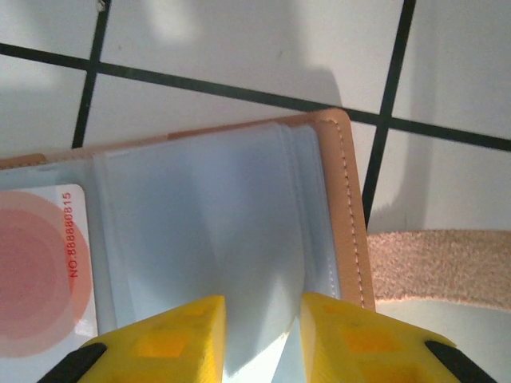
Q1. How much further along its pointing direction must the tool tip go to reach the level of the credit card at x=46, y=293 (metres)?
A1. 0.008 m

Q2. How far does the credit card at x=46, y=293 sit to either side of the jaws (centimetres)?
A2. left by 7.0 cm

